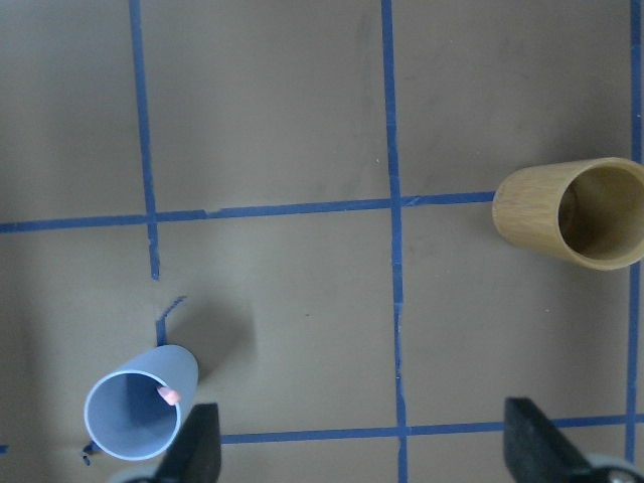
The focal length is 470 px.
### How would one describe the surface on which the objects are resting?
A grey surface with blue grid lines

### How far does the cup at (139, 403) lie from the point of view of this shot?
17.5 inches

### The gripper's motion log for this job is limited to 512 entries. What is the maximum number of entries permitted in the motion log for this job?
512 entries

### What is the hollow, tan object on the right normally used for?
It appears to be a cup, which is normally used for holding drinks.

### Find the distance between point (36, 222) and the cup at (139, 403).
8.3 inches

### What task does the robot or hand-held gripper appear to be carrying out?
The gripper appears to be handling or rearranging cups on a flat surface.

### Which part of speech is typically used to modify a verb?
An adverb

